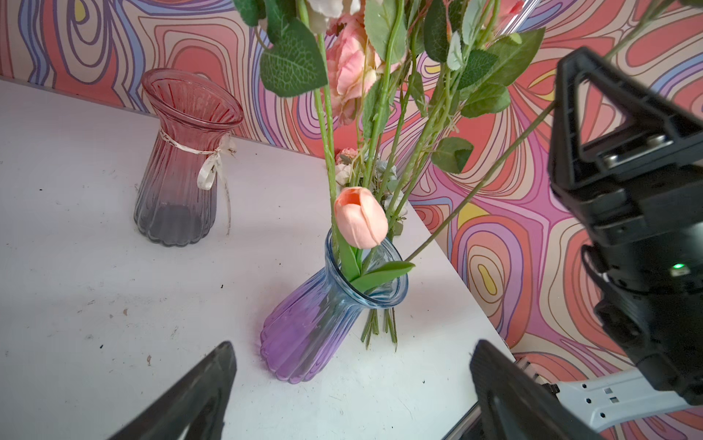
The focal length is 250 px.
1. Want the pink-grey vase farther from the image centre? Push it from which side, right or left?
Right
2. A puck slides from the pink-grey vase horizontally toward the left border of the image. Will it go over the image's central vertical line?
No
